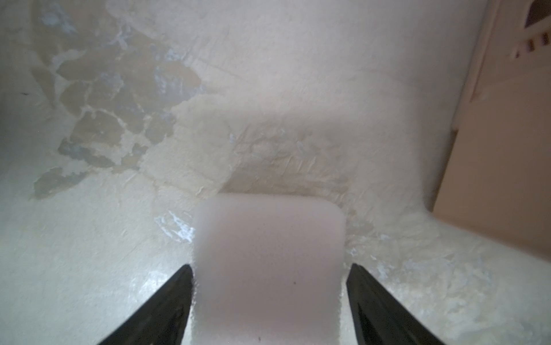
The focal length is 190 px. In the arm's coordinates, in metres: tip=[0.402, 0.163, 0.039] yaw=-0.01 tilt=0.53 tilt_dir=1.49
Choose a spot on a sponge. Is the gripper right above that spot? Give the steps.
Sponge: pixel (268, 249)
Going straight down, the gripper lands at: (273, 281)
Gap right in the image ≈ -0.002 m
Gap up in the image ≈ 0.016 m
Image right, in the arm's axes = (cos(yaw), sin(yaw)) = (cos(-0.01), sin(-0.01)) = (1.000, -0.010)
Image up, in the arm's axes = (-sin(yaw), cos(yaw)) = (0.010, 1.000)
Move = gap right × image right + gap up × image up = -0.002 × (1.000, -0.010) + 0.016 × (0.010, 1.000) = (-0.002, 0.016) m
Goal = tip + move = (0.402, 0.163) + (-0.002, 0.016) = (0.400, 0.179) m
Length of the move = √((-0.002)² + 0.016²) = 0.016 m
Lined up (within 0.02 m)? 0.016 < 0.02, so yes
